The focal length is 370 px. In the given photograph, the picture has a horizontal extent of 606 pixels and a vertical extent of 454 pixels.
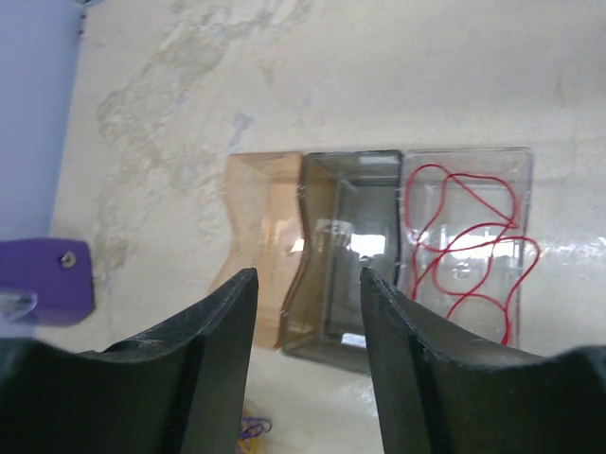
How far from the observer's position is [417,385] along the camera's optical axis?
0.228 feet

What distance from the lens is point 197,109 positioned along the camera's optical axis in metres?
0.459

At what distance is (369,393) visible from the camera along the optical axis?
31.6 centimetres

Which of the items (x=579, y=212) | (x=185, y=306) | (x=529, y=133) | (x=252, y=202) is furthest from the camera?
(x=185, y=306)

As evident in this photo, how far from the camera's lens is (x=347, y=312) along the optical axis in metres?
0.335

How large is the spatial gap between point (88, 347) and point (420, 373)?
543 mm

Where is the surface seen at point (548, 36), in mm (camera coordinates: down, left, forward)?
(-155, -188, 291)

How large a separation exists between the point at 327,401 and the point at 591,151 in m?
0.290

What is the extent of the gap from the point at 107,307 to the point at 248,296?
44.1 centimetres

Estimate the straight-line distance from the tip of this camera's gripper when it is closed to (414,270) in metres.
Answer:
0.186

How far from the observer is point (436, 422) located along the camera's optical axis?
0.062m

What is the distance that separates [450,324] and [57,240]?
542 mm

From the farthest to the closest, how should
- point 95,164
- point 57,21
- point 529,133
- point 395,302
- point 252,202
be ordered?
point 57,21 > point 95,164 > point 252,202 > point 529,133 > point 395,302

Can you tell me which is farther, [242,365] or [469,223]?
[469,223]

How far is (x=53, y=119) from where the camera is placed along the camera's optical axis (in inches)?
24.58

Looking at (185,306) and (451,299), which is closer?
(451,299)

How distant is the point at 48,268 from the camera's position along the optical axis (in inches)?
18.24

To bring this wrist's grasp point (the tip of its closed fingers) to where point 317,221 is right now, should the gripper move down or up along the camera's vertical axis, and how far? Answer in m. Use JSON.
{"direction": "up", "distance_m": 0.027}

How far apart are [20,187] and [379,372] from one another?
2.246 ft

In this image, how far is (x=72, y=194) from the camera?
557 millimetres

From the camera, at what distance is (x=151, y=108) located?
499 millimetres

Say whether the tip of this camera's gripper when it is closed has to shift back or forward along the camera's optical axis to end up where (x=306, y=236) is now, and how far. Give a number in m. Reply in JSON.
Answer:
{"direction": "forward", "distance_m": 0.162}

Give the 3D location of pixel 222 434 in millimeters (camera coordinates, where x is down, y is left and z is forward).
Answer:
(51, 22, 93)

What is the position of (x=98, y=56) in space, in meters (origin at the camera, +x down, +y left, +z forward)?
(-0.276, 0.331, 0.576)

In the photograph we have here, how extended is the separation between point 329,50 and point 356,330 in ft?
0.919

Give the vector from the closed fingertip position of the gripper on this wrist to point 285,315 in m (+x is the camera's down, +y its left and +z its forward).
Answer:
(0.046, 0.018, 0.140)

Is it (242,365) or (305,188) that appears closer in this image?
(242,365)
